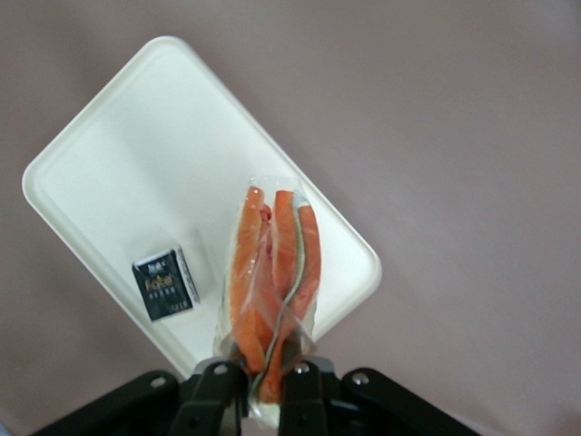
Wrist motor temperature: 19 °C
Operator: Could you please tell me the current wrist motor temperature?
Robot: The wrist motor temperature is 19 °C.
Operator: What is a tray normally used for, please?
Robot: Holding or carrying items
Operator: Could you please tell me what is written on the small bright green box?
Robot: The small box is actually black, with light-coloured lettering on it.
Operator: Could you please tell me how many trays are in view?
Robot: One tray
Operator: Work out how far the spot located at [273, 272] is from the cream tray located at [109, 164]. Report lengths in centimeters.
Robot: 36.2 cm
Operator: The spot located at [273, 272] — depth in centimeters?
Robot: 14.8 cm
